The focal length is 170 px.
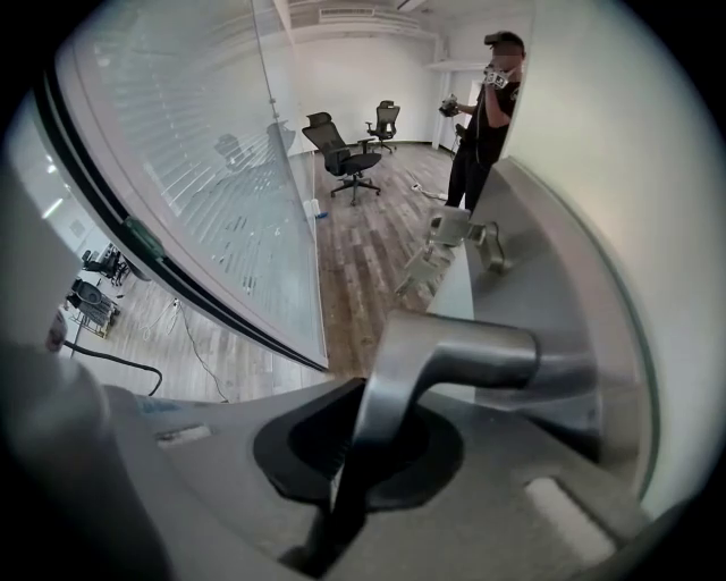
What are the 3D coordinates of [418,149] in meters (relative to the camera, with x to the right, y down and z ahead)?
(1.252, -3.419, 3.343)

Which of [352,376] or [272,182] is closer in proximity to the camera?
[272,182]

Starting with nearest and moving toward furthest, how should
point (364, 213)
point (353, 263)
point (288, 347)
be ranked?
point (288, 347), point (353, 263), point (364, 213)

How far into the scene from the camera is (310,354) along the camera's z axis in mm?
718

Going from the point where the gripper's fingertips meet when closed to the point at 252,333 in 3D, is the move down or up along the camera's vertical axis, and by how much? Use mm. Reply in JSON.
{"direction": "down", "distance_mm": 46}

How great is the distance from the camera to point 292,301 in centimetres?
71.5

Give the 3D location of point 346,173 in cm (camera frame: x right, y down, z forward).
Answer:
(-22.5, -140.0, 179.0)

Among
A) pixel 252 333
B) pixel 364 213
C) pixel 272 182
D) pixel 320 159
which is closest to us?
pixel 252 333

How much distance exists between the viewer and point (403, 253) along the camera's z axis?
149.3 cm

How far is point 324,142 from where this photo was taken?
1.638 meters

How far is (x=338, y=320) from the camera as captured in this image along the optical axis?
3.887 feet

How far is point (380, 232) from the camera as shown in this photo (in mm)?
1658

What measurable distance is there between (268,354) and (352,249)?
3.610 ft

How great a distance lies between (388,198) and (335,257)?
1.161 m

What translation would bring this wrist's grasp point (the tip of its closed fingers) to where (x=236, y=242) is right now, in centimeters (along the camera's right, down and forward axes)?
(-32.5, -18.1, 26.7)

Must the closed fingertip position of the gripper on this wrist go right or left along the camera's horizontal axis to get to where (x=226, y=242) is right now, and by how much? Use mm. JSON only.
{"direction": "left", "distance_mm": 318}

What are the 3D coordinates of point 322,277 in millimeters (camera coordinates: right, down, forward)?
(-353, -119, 1390)

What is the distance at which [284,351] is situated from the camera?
0.505 m

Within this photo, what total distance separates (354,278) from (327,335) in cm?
49.6

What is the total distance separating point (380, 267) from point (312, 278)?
21.94 inches

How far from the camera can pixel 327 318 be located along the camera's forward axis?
3.926 feet

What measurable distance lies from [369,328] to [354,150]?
12.847ft

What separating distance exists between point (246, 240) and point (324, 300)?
2.869ft

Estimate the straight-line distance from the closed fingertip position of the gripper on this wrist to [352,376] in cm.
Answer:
99.4

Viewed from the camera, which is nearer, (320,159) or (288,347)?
(288,347)

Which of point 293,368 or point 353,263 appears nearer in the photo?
point 293,368

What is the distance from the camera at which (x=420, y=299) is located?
4.103 ft
